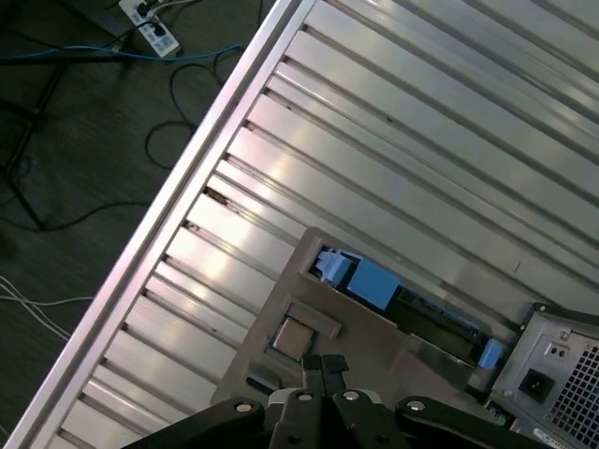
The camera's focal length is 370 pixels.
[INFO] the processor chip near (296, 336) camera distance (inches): 14.1
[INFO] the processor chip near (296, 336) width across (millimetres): 33
